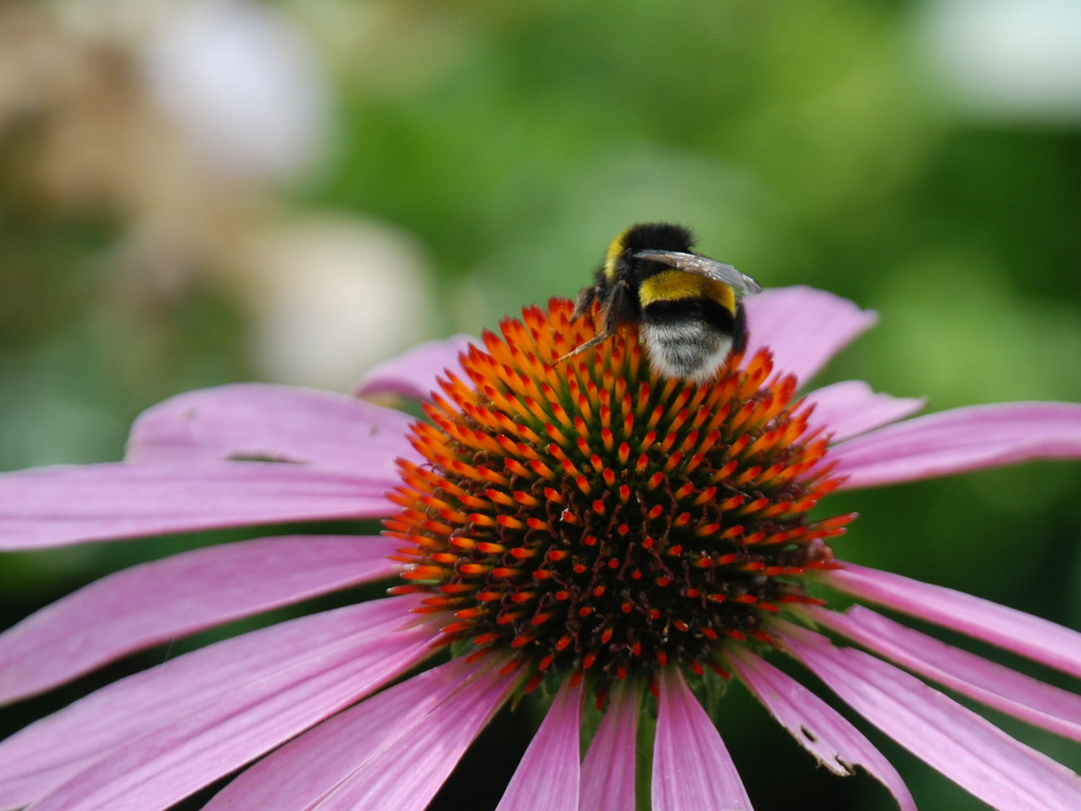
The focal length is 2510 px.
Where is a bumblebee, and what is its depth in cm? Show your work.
Location: (669, 300)
Opposite edges: (606, 258), (738, 349)
Span in the image = sqrt((738 - 606)^2 + (349 - 258)^2) = 160 px
Real span ≈ 1.4 cm
Distance = focal length * real span / span in the image = 2510 * 1.4 / 160 = 22.0 cm
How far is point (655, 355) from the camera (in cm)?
21.1
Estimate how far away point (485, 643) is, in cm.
20.5
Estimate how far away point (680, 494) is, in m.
0.209
